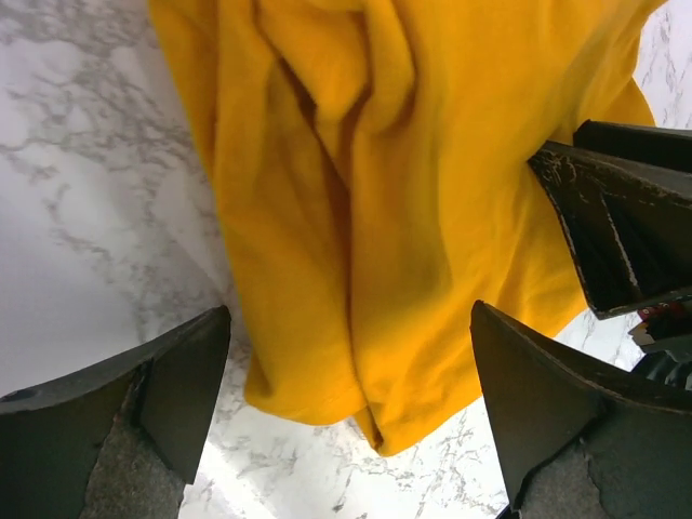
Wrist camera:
Question: Hey, is the yellow cloth at x=366, y=130 within 9 centimeters of your fingertips right now?
Answer: yes

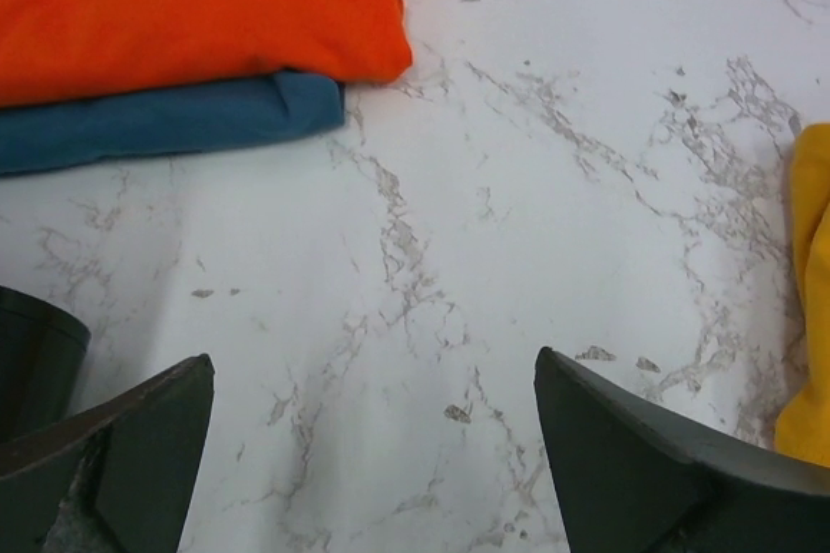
Question: Hey, is the yellow cloth at x=803, y=426 within 30 centimeters of your fingertips right now?
Answer: yes

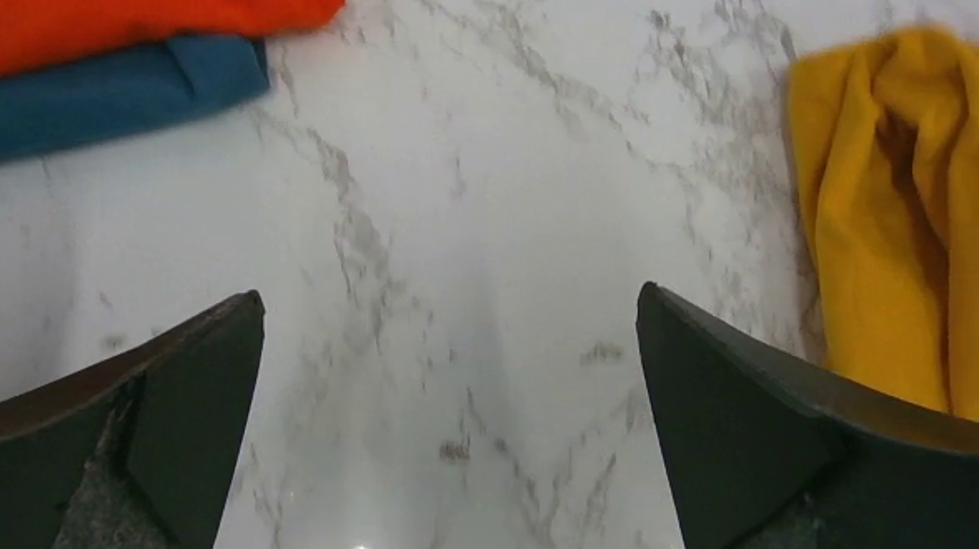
Question: Hey, is the yellow cloth at x=884, y=110 within 10 centimeters of your fingertips right now?
Answer: no

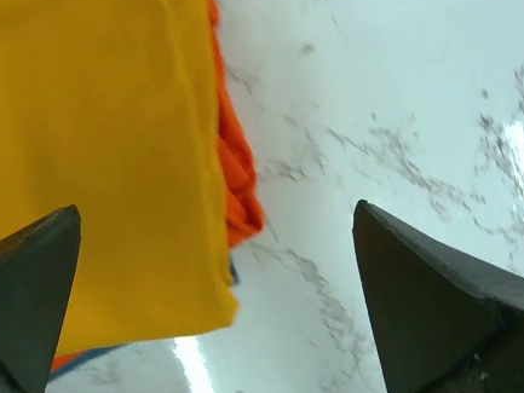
Question: Hey, is the yellow cloth at x=23, y=76 within 20 centimeters of your fingertips right now?
Answer: yes

